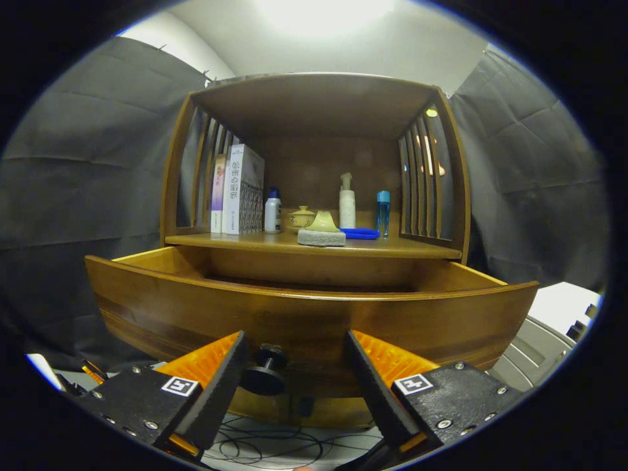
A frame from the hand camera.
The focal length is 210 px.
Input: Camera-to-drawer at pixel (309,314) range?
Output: About 0.139 metres.
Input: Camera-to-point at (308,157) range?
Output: About 0.647 metres.
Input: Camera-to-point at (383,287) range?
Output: About 0.441 metres.
